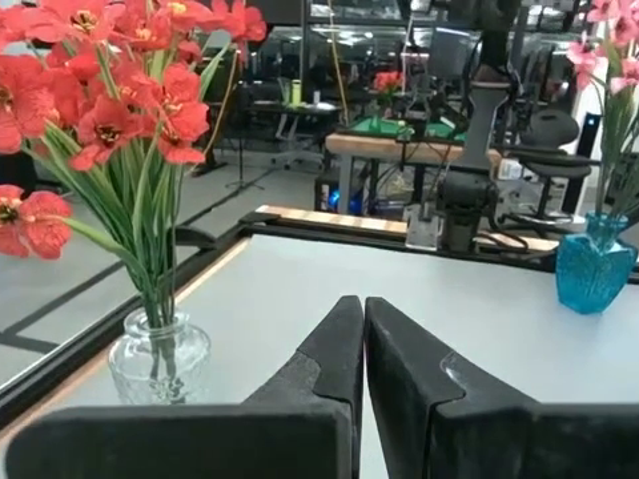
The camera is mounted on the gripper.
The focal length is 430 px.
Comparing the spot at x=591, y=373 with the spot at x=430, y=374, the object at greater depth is the spot at x=591, y=373.
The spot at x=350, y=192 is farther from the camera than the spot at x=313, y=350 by 210.0 centimeters.
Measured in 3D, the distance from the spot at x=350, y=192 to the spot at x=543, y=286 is 160.1 centimeters.
